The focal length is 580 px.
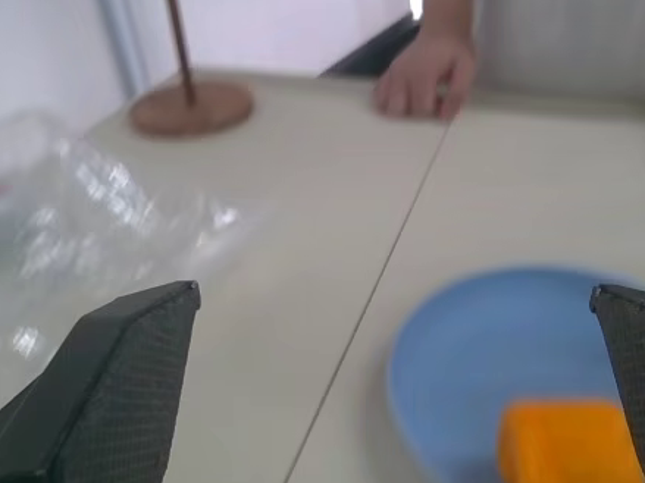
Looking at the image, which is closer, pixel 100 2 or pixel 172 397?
pixel 172 397

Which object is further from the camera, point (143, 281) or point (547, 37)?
point (547, 37)

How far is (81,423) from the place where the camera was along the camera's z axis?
6.2 centimetres

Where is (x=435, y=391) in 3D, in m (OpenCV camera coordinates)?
(0.060, 0.080, 0.305)

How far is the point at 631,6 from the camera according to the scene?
0.564 metres

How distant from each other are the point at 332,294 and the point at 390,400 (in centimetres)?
11.9

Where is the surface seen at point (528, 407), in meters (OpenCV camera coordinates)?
(0.091, 0.073, 0.251)

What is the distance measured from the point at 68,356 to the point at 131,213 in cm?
35.5

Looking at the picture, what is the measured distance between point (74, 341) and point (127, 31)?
0.802 metres

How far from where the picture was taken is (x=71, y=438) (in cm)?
6.0

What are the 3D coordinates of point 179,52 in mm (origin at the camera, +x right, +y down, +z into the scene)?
(-152, -203, 630)

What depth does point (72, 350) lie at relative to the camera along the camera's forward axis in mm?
72

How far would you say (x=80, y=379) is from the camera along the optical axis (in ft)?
0.219

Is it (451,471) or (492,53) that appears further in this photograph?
(492,53)

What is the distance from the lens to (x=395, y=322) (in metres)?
0.366

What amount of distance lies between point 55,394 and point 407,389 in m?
0.252

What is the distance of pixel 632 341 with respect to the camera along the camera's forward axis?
0.089 metres

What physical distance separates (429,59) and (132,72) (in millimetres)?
420

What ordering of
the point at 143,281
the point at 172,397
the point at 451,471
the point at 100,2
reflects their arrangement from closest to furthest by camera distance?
the point at 172,397 → the point at 451,471 → the point at 143,281 → the point at 100,2

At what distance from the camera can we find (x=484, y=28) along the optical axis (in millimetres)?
667

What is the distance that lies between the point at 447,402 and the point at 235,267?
18.8 cm

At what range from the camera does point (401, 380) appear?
299mm

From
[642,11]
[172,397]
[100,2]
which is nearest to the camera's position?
[172,397]
